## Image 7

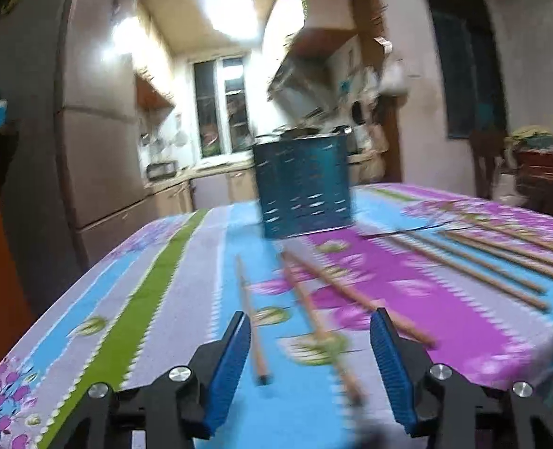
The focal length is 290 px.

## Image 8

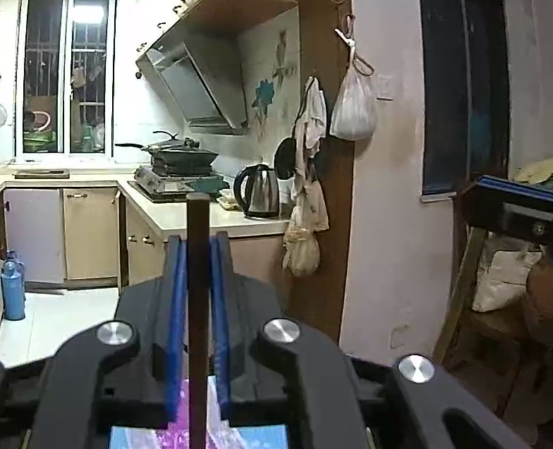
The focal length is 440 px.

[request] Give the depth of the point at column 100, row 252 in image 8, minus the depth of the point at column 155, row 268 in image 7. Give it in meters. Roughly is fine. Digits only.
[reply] 2.4
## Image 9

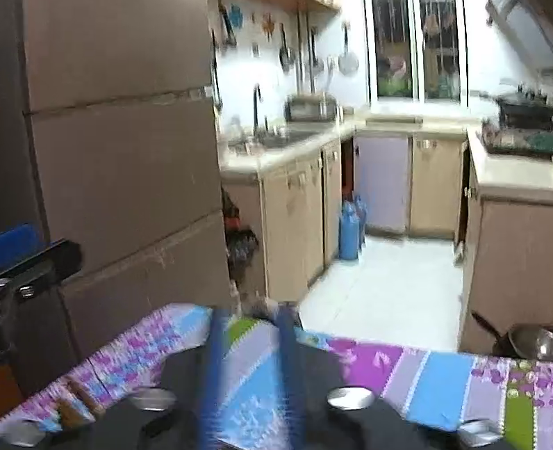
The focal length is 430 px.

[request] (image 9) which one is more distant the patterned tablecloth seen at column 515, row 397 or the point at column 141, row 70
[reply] point at column 141, row 70
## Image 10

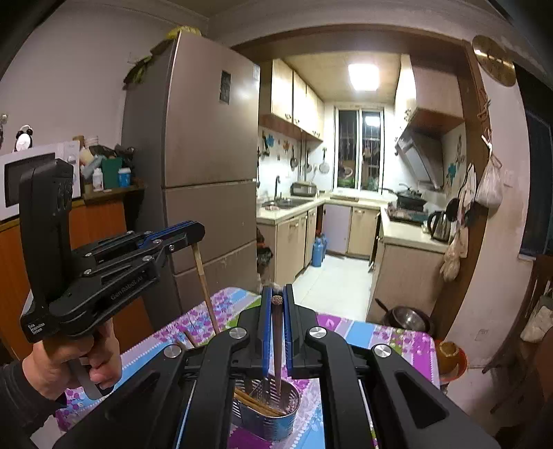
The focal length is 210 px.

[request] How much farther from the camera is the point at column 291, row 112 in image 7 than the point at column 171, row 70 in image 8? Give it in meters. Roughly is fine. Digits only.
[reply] 0.9
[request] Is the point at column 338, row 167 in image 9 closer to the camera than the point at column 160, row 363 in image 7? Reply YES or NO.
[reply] NO
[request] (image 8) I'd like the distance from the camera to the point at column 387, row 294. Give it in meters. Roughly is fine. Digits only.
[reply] 1.7
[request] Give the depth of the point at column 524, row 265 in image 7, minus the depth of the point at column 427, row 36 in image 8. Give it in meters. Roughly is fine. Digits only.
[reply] -1.4
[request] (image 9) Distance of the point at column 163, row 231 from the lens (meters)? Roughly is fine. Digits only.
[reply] 1.0
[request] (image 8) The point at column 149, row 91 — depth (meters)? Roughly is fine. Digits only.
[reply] 3.1
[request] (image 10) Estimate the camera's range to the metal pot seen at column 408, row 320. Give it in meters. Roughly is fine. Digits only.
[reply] 1.2
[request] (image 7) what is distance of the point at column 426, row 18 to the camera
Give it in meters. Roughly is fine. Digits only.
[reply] 1.3
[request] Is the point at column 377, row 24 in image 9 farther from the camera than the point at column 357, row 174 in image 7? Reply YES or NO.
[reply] YES
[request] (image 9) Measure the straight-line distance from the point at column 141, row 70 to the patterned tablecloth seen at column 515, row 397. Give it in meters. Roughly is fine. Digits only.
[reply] 0.9
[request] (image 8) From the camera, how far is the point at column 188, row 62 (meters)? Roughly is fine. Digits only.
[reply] 2.1
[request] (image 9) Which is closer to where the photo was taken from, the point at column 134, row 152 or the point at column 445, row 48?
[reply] point at column 134, row 152
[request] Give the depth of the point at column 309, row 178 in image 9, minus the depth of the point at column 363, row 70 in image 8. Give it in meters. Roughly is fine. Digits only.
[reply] 0.7
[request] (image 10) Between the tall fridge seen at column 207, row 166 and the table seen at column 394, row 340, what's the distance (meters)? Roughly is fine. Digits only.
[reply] 0.9
